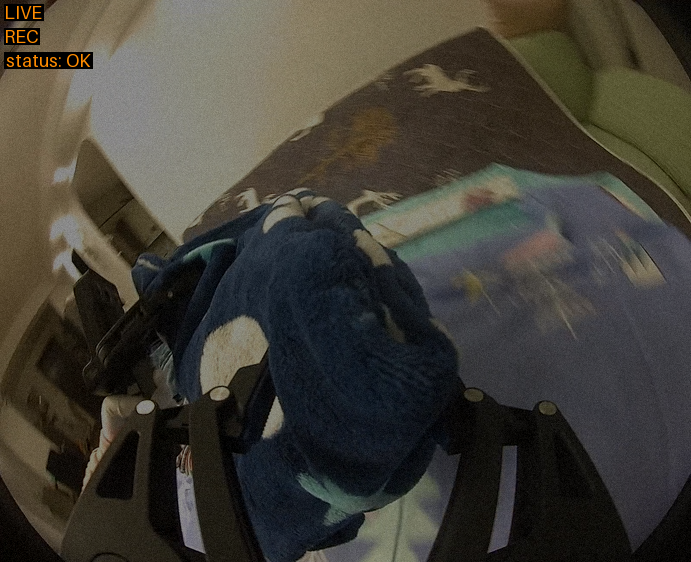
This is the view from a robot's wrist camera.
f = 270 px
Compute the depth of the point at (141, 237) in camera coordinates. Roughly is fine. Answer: ~3044 mm
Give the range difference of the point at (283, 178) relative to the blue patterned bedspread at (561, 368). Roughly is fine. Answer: ~852 mm
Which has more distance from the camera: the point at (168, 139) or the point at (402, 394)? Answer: the point at (168, 139)
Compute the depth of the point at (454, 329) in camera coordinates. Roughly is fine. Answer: ~326 mm
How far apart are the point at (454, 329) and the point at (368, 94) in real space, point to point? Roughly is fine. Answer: ~904 mm
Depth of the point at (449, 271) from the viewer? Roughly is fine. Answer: ~440 mm
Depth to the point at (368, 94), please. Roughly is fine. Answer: ~828 mm
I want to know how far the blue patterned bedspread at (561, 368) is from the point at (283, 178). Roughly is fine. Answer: ~1103 mm
